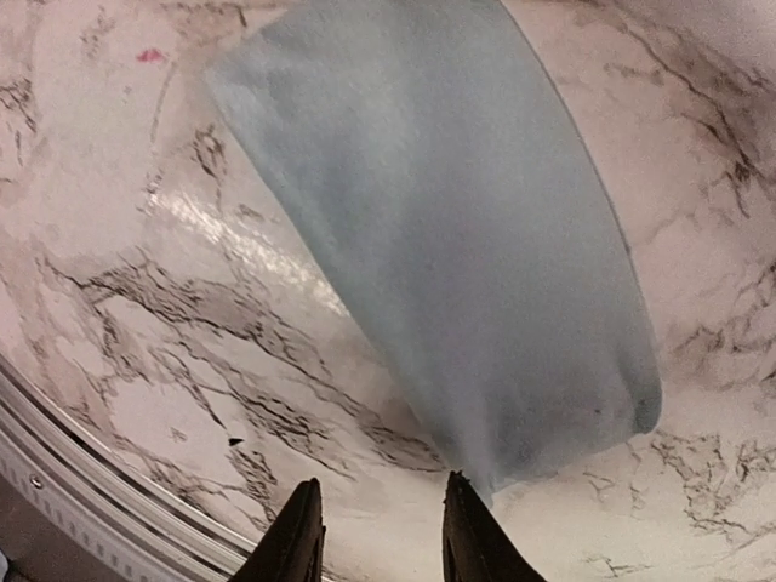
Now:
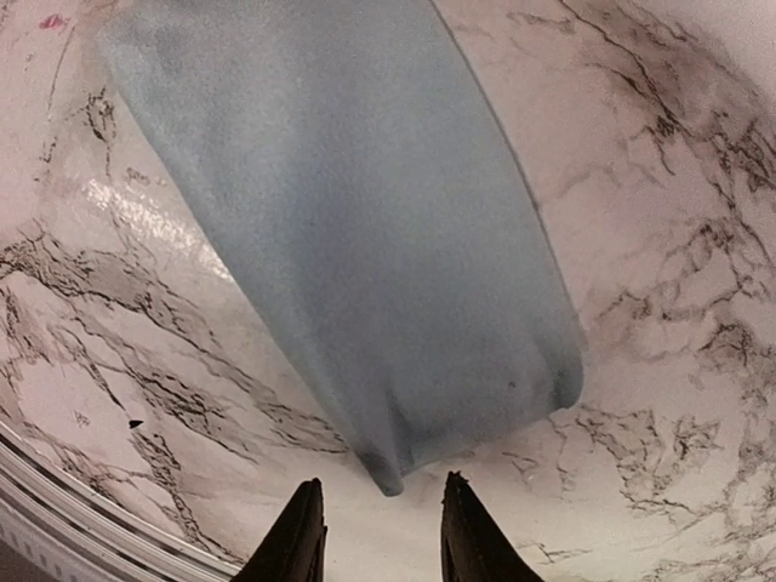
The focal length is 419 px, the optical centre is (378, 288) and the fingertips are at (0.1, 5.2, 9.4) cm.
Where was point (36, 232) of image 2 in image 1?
[140, 259]
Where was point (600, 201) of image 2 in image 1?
[683, 245]
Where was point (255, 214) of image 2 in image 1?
[377, 257]
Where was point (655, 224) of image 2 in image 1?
[730, 264]
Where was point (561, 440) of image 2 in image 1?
[636, 462]
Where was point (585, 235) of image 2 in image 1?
[668, 276]
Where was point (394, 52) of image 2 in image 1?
[503, 105]
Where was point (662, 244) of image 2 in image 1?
[736, 282]
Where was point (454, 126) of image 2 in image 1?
[557, 176]
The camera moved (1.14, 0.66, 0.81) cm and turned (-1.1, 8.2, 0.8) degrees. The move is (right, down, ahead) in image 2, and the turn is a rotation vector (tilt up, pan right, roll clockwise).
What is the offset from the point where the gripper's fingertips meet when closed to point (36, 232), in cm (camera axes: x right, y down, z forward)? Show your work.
In image 1: (140, 259)
Lens distortion: too large to triangulate
Depth by eye ≈ 9.0 cm
Right of the camera ≈ -9.6 cm
Down from the camera ≈ -1.6 cm
From the fingertips = (right, down, depth) − fingertips = (-9.6, -1.6, 9.0) − (0.1, 5.2, 9.4) = (-9.7, -6.8, -0.4) cm
Between the fingers? no
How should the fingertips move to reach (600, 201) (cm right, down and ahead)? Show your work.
In image 1: (683, 245)
Lens distortion: large, but it mostly cancels out here
Without the rotation = (683, 245) rotated by (1.1, -8.2, -0.8) degrees = (599, 237)
Disparity in y = 237 − 201 = 36 px
Pixels from centre = 237 − 288 = -51 px
Depth = (focal length × move down − pixels from centre × move ahead) / disparity = (419 × 0.66 − (-51) × 0.81) / 36 = (276.54 − (-41.31)) / 36 = 317.85 / 36 = 8.8 cm
Right of the camera ≈ 5.3 cm
Down from the camera ≈ -2.0 cm
From the fingertips = (right, down, depth) − fingertips = (5.3, -2.0, 8.8) − (0.1, 5.2, 9.4) = (5.2, -7.2, -0.6) cm
Between the fingers? no
